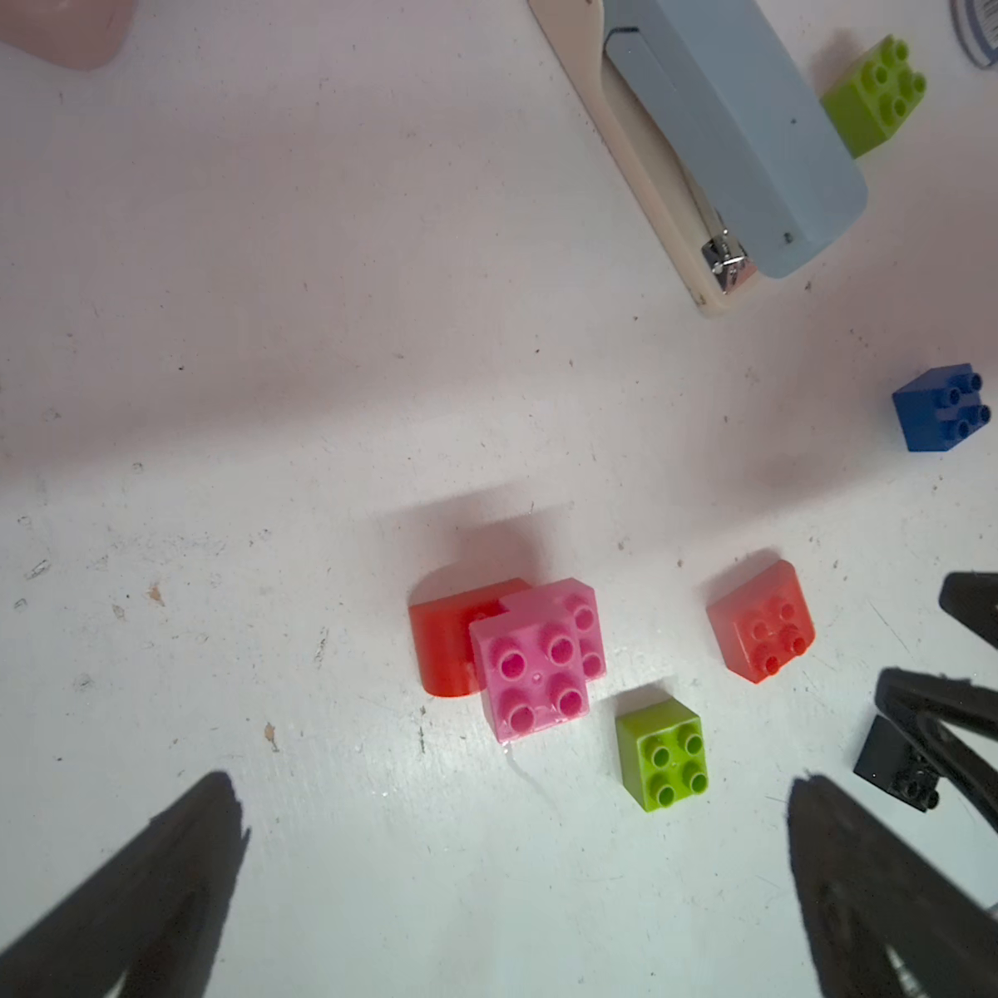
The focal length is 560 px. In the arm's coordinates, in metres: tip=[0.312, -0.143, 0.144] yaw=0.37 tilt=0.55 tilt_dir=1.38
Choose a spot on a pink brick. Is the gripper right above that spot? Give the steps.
Pink brick: pixel (535, 646)
Going straight down, the gripper lands at: (404, 627)
Gap right in the picture ≈ 0.033 m
Gap up in the picture ≈ 0.004 m
Picture right, in the arm's axes = (cos(yaw), sin(yaw)) = (cos(0.37), sin(0.37)) = (0.932, 0.362)
Picture up, in the arm's axes = (-sin(yaw), cos(yaw)) = (-0.362, 0.932)
Move = gap right · picture right + gap up · picture up = 0.033 · (0.932, 0.362) + 0.004 · (-0.362, 0.932) = (0.029, 0.016) m
New position = tip + move = (0.312, -0.143) + (0.029, 0.016) = (0.341, -0.127) m
Distance to move = √(0.029² + 0.016²) = 0.033 m
Lined up (within 0.02 m)? 0.033 ≥ 0.02, so no
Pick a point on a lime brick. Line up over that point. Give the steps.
Lime brick: pixel (657, 733)
Going straight down, the gripper lands at: (404, 627)
Gap right in the picture ≈ 0.102 m
Gap up in the picture ≈ -0.045 m
Picture right, in the arm's axes = (cos(yaw), sin(yaw)) = (cos(0.37), sin(0.37)) = (0.932, 0.362)
Picture up, in the arm's axes = (-sin(yaw), cos(yaw)) = (-0.362, 0.932)
Move = gap right · picture right + gap up · picture up = 0.102 · (0.932, 0.362) + (-0.045) · (-0.362, 0.932) = (0.111, -0.005) m
New position = tip + move = (0.312, -0.143) + (0.111, -0.005) = (0.423, -0.148) m
Distance to move = √(0.111² + (-0.005)²) = 0.111 m
Lined up already (within 0.02 m)? 0.111 ≥ 0.02, so no
